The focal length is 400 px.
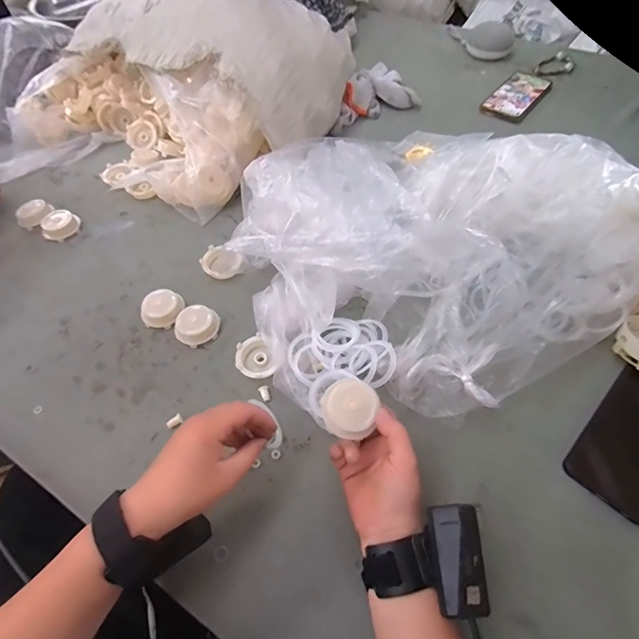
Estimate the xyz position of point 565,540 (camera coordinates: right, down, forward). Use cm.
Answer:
(21.5, 19.3, 34.7)

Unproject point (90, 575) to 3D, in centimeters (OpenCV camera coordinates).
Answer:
(-15.9, 17.9, 27.7)

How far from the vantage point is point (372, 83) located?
29.51 inches

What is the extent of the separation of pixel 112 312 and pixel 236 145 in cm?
29.6

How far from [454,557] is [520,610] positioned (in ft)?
0.352

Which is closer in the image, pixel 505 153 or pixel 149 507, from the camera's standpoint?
pixel 149 507

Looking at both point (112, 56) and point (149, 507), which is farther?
point (112, 56)

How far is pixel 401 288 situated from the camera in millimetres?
422

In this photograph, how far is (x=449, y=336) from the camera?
394 mm

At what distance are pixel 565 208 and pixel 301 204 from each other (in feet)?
1.016

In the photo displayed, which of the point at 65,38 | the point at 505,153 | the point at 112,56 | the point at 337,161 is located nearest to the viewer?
the point at 337,161

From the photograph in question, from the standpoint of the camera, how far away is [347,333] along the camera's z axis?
0.464m

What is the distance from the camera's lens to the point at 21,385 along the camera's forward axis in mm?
469

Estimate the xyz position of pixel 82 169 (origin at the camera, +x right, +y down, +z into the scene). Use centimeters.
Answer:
(-41.9, -26.5, 70.3)

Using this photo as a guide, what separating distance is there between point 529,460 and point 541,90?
28.19 inches

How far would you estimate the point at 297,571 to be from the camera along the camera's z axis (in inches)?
13.90

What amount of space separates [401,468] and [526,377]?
18.4 cm

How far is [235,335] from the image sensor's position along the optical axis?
0.497m

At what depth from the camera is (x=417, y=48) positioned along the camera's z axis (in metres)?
0.898

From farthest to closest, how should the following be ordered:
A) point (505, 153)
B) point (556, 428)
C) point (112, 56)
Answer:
1. point (112, 56)
2. point (505, 153)
3. point (556, 428)

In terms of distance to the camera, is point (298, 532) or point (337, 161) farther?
point (337, 161)

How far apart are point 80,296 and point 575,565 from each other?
62.4 centimetres

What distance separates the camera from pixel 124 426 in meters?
0.435
